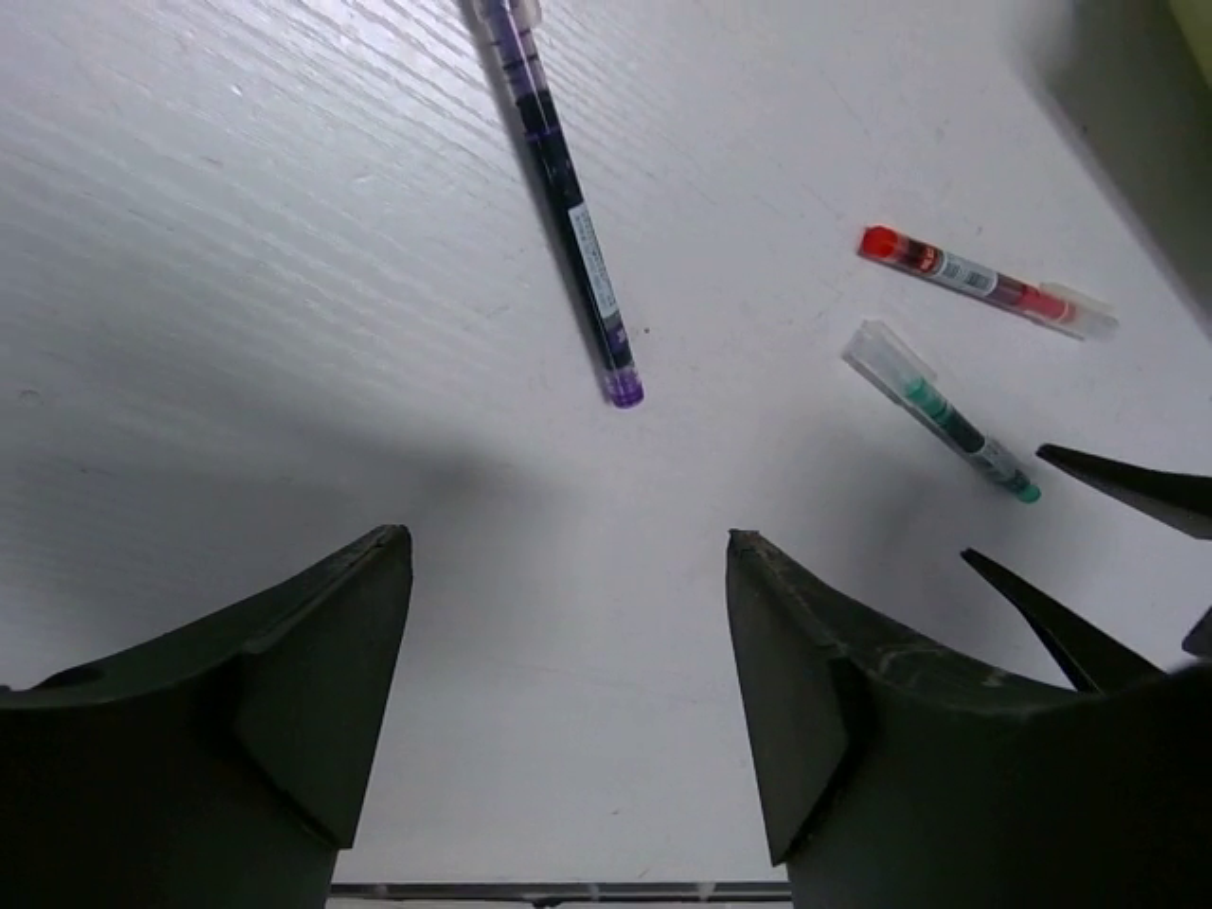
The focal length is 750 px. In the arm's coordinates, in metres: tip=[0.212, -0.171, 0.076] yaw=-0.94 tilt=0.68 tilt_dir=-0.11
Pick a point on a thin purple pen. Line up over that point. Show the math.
Thin purple pen: at (553, 160)
Going straight down, the gripper lands at: (461, 442)
Error right in the image ~ 0.024 m
Error up in the image ~ 0.070 m
Image right, in the arm's axes = (cos(yaw), sin(yaw)) = (cos(-0.94), sin(-0.94)) = (0.590, -0.808)
Image up, in the arm's axes = (-sin(yaw), cos(yaw)) = (0.808, 0.590)
Move = error right * image right + error up * image up = 0.024 * (0.590, -0.808) + 0.070 * (0.808, 0.590) = (0.071, 0.022) m
Goal = tip + move = (0.212, -0.171) + (0.071, 0.022) = (0.283, -0.149) m
Length of the move = sqrt(0.071**2 + 0.022**2) = 0.074 m
Lined up already (within 0.02 m)? 0.074 >= 0.02, so no
